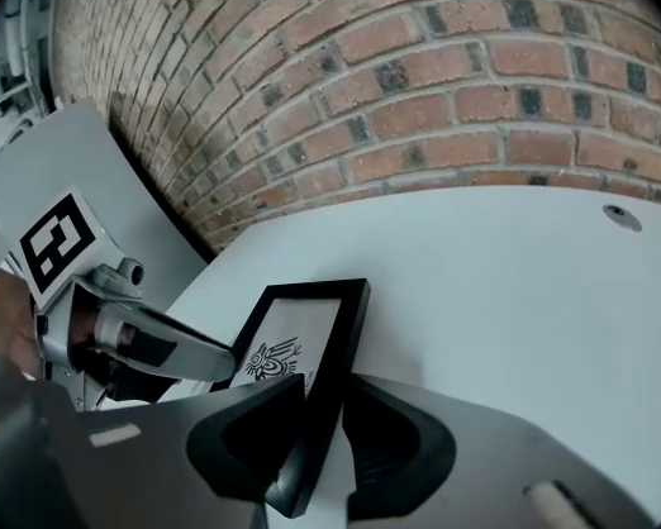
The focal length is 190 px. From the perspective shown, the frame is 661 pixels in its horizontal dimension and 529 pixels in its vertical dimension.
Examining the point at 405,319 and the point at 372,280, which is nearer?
the point at 405,319

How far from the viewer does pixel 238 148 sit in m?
0.365

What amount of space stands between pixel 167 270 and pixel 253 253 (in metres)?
0.496

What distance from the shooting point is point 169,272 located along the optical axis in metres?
0.572

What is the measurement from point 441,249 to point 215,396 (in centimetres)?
20.5

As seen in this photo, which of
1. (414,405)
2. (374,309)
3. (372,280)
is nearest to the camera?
(414,405)

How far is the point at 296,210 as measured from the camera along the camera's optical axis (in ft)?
1.405

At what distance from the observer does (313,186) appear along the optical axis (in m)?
0.369

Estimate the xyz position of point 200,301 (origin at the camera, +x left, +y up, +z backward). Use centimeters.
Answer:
(23.3, -6.3, -29.9)

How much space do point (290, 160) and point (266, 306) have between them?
30.0 centimetres

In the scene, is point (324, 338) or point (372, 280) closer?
point (324, 338)

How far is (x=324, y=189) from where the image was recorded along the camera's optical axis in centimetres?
36.4

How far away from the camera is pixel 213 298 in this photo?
28.6 cm

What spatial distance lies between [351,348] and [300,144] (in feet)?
1.122

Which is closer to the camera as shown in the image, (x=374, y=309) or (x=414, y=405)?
(x=414, y=405)

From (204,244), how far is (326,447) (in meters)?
0.889

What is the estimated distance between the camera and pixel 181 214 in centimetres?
66.2

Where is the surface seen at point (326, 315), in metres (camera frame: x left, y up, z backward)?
(0.003, -0.040, -0.144)

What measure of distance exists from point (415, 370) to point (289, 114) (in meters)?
0.389

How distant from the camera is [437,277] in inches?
5.89

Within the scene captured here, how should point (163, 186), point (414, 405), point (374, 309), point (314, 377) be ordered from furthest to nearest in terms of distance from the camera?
point (163, 186)
point (374, 309)
point (314, 377)
point (414, 405)

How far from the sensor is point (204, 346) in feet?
0.367

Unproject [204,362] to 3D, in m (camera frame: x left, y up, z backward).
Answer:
(0.089, -0.068, -0.109)
